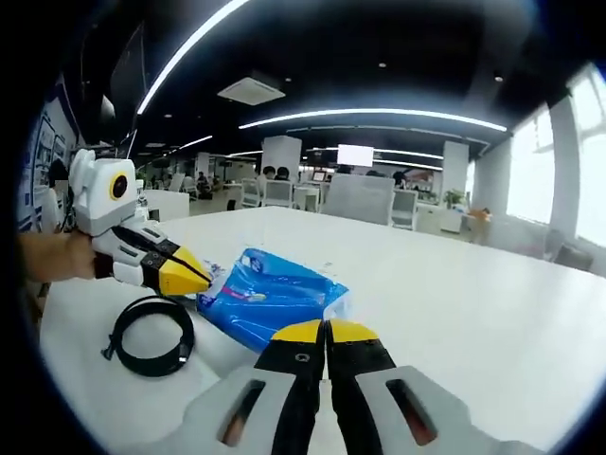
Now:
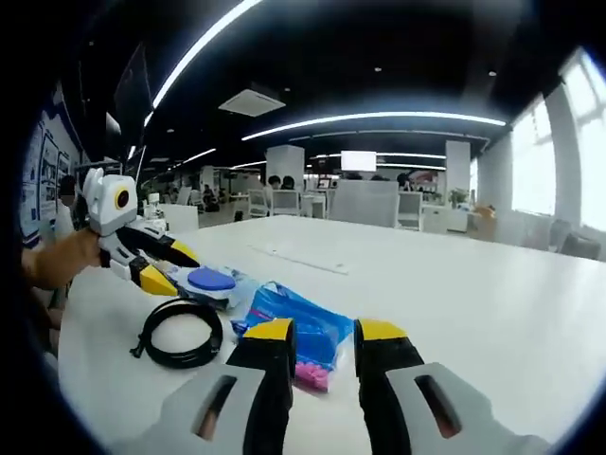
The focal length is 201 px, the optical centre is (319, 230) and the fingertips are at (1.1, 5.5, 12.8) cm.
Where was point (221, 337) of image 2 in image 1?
[192, 342]
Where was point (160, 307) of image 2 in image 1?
[132, 305]
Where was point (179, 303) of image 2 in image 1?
[153, 301]
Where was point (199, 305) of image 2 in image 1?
[174, 304]
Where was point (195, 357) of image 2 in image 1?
[164, 365]
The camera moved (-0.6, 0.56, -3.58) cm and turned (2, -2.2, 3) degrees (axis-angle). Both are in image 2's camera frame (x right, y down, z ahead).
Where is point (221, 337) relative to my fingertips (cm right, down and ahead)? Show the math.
In image 1: (192, 342)
Lens distortion: too large to triangulate
Depth by eye ≈ 19.7 cm
Right of the camera ≈ -11.8 cm
Down from the camera ≈ 12.8 cm
Offset = (right, down, depth) - fingertips = (-11.8, 12.8, 19.7) - (1.1, 5.5, 12.8) = (-12.9, 7.3, 6.9) cm
Is that point where the fingertips would close? no
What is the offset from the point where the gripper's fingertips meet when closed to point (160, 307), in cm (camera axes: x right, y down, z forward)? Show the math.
In image 1: (132, 305)
Lens distortion: too large to triangulate
Depth by eye ≈ 21.0 cm
Right of the camera ≈ -23.4 cm
Down from the camera ≈ 11.3 cm
Offset = (right, down, depth) - fingertips = (-23.4, 11.3, 21.0) - (1.1, 5.5, 12.8) = (-24.5, 5.8, 8.2) cm
Is that point where the fingertips would close? no
